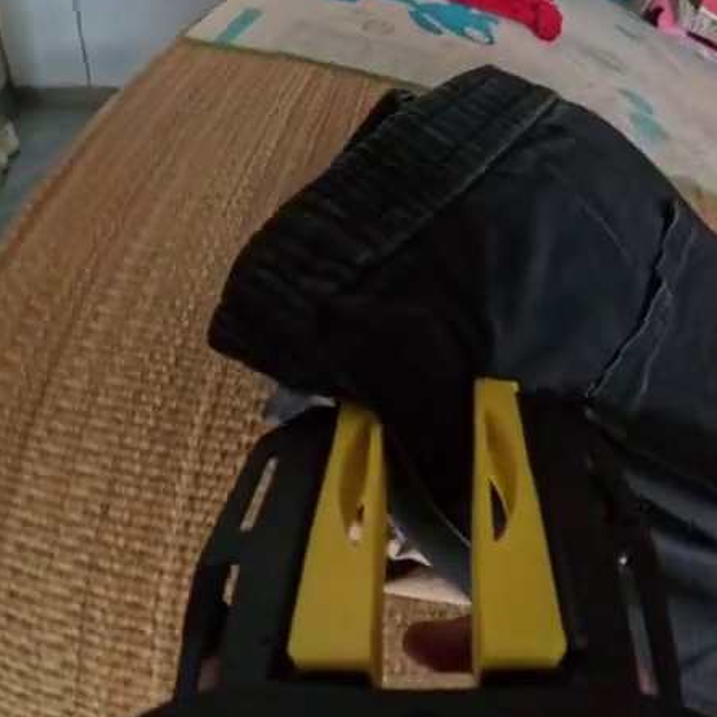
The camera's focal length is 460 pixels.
i need the depth for the surface at [71, 663]
[mm]
It's 205mm away.
From the camera, how far is the surface at [131, 706] in mm?
198mm or so.
Can you tell how far the surface at [53, 588] is from the camera in mm?
Maybe 221mm.
